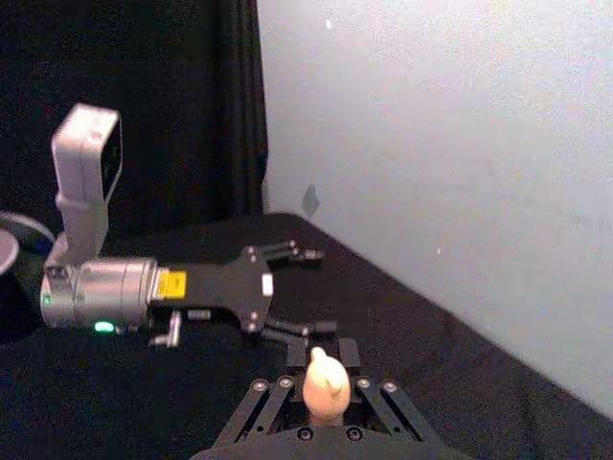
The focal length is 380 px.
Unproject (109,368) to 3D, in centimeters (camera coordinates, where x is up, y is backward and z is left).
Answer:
(-14.7, -39.8, 20.7)

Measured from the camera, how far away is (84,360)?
0.41m

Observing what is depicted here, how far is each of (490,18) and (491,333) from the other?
0.36 meters

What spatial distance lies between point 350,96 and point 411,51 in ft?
0.47

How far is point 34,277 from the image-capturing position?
0.28 m

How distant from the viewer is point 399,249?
1.901 ft

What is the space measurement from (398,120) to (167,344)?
420 millimetres

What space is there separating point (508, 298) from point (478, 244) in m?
0.07

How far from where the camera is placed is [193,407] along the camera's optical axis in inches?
14.12

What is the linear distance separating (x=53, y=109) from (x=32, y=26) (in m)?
0.14

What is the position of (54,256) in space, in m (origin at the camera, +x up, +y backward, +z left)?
(-0.018, -0.262, 0.175)

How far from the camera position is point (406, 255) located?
569 millimetres

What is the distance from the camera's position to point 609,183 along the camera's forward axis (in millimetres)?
329

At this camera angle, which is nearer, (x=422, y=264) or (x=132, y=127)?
(x=422, y=264)

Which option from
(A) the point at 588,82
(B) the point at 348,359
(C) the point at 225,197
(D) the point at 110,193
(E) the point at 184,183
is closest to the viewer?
(B) the point at 348,359

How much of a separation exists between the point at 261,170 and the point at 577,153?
2.308ft

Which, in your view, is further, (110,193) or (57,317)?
(57,317)

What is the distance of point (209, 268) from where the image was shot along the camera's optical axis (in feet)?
1.06

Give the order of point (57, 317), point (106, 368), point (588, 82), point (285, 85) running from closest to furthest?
point (57, 317), point (588, 82), point (106, 368), point (285, 85)

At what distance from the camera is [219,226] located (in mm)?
775

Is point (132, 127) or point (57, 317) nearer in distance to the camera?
point (57, 317)

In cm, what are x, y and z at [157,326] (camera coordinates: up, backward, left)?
(-8.0, -31.2, 12.2)

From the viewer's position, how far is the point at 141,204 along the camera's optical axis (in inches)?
33.71
